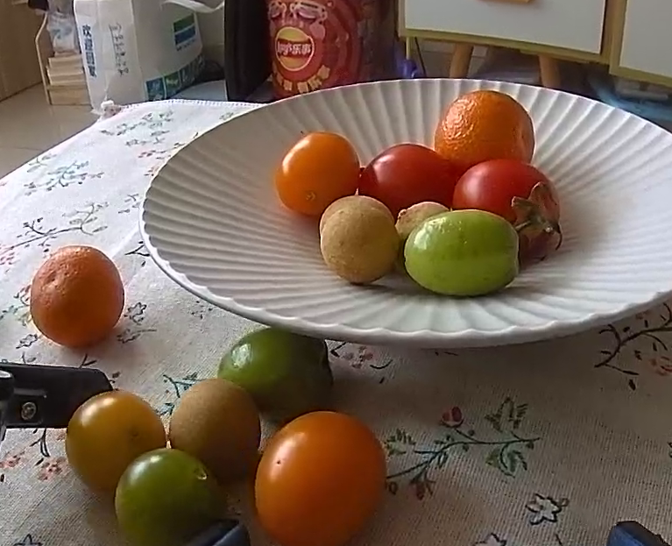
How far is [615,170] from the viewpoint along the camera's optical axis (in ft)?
0.80

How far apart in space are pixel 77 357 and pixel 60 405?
0.169ft

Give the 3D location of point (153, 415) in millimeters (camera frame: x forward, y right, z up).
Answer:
(164, -48, -36)

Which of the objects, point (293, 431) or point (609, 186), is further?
point (609, 186)

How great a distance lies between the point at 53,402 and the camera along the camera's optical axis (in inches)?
6.71

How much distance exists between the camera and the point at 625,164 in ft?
0.80

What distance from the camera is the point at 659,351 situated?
0.19 metres

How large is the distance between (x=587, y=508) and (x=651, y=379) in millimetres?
58

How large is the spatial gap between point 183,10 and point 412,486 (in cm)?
153.0

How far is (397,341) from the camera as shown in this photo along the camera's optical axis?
142 mm

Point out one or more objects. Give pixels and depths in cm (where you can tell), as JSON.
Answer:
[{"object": "loose tangerine", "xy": [76, 294], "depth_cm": 21.4}, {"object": "orange tomato", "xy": [321, 479], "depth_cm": 13.7}, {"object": "longan", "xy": [214, 427], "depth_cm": 15.6}, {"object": "white ribbed plate", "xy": [643, 278]}]

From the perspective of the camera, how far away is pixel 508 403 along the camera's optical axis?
17.8cm

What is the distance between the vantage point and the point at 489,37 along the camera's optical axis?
1.06m

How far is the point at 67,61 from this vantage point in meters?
1.60

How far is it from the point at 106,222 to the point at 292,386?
18.1 cm

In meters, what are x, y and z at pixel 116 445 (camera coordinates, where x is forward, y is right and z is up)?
(0.154, -0.056, -0.041)

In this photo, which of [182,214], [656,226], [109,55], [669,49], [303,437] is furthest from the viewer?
[109,55]

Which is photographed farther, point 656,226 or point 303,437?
point 656,226
